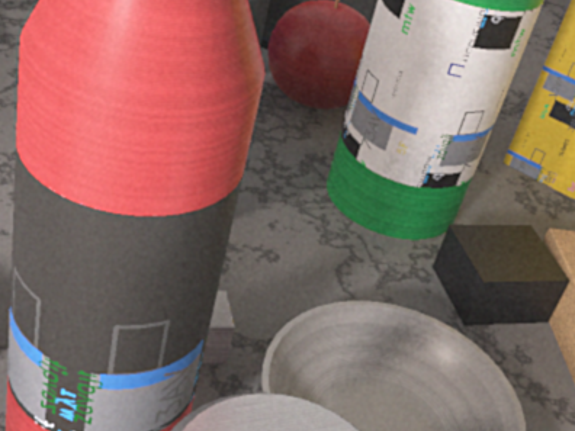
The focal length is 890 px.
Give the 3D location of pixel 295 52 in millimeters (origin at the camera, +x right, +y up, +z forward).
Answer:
(6, 112, 613)

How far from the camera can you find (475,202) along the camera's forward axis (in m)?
0.602

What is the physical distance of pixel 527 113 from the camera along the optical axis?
24.62 inches

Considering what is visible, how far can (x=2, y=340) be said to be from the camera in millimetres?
421

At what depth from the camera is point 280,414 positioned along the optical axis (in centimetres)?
27.6

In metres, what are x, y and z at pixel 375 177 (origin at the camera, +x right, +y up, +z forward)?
(0.052, 0.022, 0.532)

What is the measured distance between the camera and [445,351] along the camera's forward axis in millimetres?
448

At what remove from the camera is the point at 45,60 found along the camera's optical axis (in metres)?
0.256

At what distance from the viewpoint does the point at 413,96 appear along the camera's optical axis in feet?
1.626

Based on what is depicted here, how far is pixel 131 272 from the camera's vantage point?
28.7cm

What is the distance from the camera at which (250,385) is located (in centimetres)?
43.1
